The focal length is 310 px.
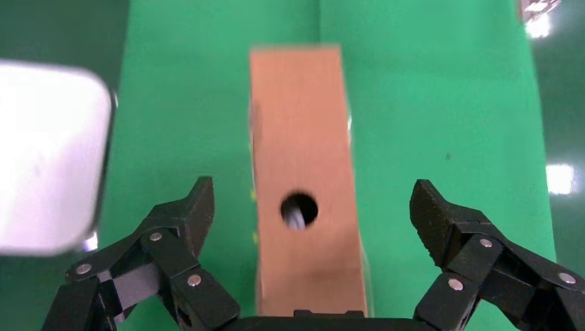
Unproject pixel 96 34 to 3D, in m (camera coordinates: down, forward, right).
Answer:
(-0.175, 0.416, -0.261)

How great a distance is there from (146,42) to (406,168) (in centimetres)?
38.7

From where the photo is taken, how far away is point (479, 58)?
45.1 centimetres

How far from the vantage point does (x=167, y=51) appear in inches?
16.48

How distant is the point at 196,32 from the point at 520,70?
46.6 centimetres

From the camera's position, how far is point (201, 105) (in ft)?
1.342

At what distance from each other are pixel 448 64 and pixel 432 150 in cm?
13.3

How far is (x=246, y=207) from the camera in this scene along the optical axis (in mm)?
386

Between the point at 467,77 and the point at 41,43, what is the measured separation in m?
0.582

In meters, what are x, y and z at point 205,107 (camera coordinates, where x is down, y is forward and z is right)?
(-0.076, 0.409, -0.114)

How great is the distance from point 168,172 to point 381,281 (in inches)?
11.87

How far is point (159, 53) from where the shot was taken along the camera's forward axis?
418 mm

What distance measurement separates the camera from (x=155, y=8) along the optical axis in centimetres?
42.1

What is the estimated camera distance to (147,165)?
396 mm

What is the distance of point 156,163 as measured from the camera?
39.6 centimetres

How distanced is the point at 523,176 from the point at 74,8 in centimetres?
65.0

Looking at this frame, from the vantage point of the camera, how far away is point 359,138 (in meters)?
0.415

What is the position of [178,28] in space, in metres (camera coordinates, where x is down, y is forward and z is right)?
(-0.187, 0.424, -0.154)
